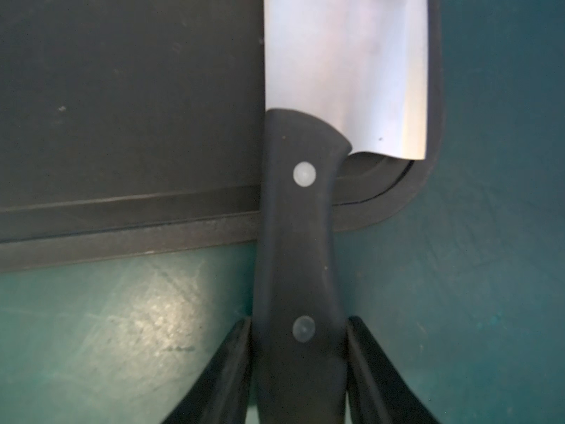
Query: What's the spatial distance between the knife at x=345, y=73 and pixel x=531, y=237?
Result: 11.8 centimeters
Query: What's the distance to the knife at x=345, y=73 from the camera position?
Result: 9.6 centimeters
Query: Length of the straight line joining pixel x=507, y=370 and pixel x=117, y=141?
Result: 20.1 centimeters
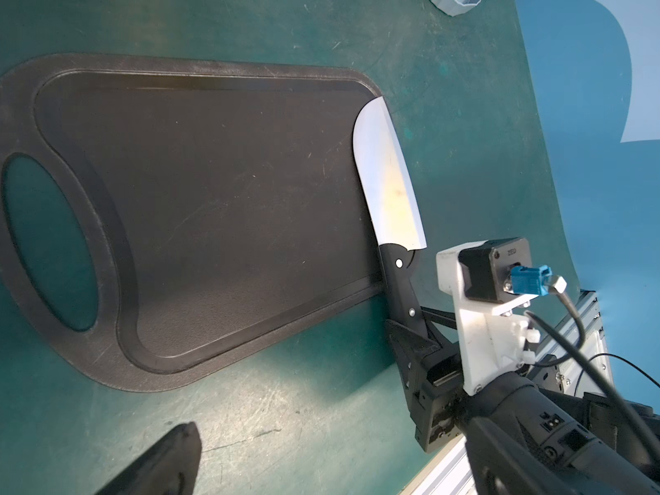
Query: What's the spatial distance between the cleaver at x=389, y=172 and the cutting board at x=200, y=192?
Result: 17.6 centimeters
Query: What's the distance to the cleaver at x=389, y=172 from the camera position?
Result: 28.3 centimeters
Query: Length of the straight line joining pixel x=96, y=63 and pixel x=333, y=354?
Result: 25.5 centimeters
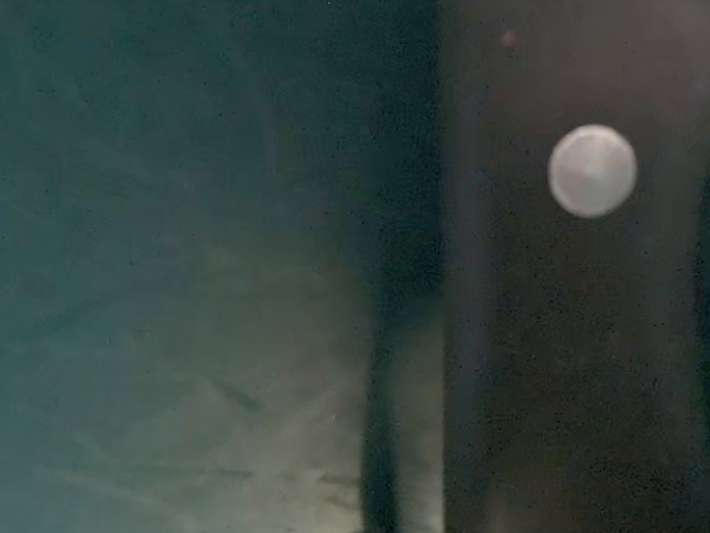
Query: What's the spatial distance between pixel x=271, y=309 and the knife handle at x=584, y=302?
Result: 4.1 centimeters
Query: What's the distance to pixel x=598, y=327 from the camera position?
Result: 6.7 centimeters
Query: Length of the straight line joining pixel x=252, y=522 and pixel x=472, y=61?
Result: 7.0 centimeters
